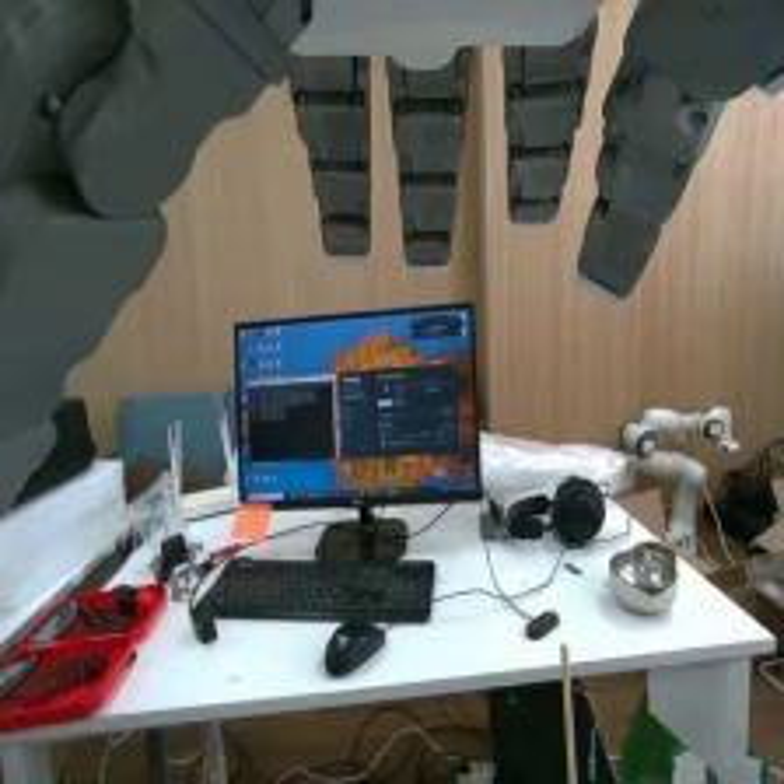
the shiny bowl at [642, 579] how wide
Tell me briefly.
Edge to edge, the shiny bowl at [642, 579] spans 4.4 inches.

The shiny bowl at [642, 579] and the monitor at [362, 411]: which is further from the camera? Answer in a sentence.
Of the shiny bowl at [642, 579] and the monitor at [362, 411], the more distant from the viewpoint is the monitor.

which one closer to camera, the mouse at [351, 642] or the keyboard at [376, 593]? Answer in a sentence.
The mouse at [351, 642] and the keyboard at [376, 593] differ in depth, and the closer of them is the mouse.

